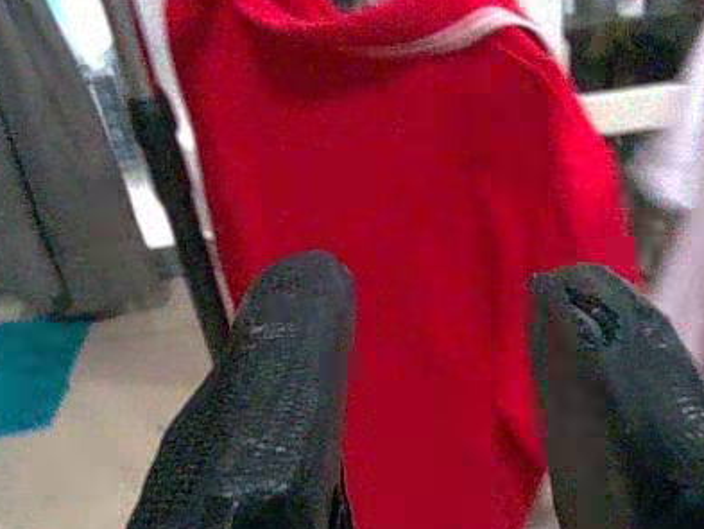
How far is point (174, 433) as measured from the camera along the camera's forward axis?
0.067 metres

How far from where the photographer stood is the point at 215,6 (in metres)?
0.477

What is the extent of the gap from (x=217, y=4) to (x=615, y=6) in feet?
2.152

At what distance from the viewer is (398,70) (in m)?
0.396

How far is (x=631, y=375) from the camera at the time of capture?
69 mm

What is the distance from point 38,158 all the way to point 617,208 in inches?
41.31

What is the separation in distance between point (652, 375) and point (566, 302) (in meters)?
0.017

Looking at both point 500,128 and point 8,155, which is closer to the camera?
point 500,128

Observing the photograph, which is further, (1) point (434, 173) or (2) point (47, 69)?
(2) point (47, 69)

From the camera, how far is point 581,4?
3.046ft

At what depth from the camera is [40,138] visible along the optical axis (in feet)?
3.784

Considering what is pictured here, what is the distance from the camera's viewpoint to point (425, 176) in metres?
0.422

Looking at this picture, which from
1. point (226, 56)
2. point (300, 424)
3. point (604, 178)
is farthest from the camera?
point (226, 56)

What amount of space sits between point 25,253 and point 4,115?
0.233 meters

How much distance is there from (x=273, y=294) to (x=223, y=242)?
0.518 metres

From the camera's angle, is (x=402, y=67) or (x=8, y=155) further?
(x=8, y=155)

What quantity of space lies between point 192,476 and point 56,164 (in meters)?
1.221

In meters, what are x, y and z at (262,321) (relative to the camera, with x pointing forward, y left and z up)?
(0.077, 0.009, -0.006)

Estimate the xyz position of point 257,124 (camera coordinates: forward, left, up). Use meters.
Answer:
(0.499, 0.065, 0.096)

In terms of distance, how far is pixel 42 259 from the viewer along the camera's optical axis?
1255 mm

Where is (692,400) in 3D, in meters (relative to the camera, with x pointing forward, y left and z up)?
(0.065, -0.031, -0.012)

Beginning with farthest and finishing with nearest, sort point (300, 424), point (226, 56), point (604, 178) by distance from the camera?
point (226, 56), point (604, 178), point (300, 424)

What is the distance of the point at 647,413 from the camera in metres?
0.065
